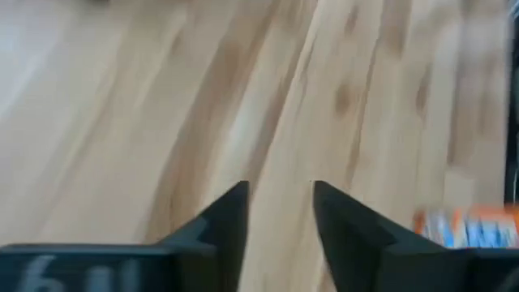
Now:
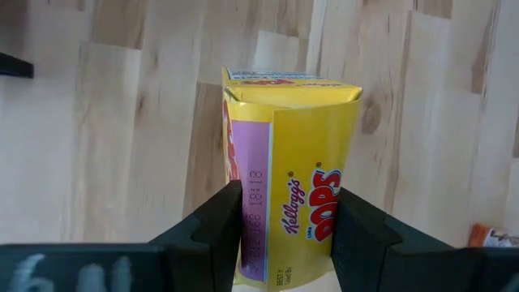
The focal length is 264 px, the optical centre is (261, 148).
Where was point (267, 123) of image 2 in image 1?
out of view
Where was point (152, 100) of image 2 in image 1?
[187, 46]
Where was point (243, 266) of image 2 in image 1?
moved
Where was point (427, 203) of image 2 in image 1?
[381, 183]
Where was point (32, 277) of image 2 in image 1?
on the gripper
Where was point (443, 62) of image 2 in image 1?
[395, 87]
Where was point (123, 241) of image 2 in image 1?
[127, 136]
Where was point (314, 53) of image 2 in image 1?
[307, 54]
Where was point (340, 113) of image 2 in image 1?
out of view
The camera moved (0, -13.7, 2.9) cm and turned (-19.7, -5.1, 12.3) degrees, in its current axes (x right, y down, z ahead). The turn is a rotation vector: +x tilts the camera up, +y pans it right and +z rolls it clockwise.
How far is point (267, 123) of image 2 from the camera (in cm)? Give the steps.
Match in image 1: out of view, so can't triangulate
Depth ~ 6.6 cm
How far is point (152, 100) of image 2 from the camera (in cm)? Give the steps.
Match in image 1: (187, 46)
Lens distortion: small
Without the rotation = (187, 46) rotated by (19.7, 5.1, -12.3) degrees = (165, -53)
Shift in y = -53 - 100 = -153 px
Pixels from centre = -53 - 148 = -201 px
Depth = (focal length * move down - pixels from centre * move ahead) / shift = (264 * (-13.7) - (-201) * 2.9) / (-153) = (-3616.8 - (-582.9)) / (-153) = -3033.9 / (-153) = 19.8 cm
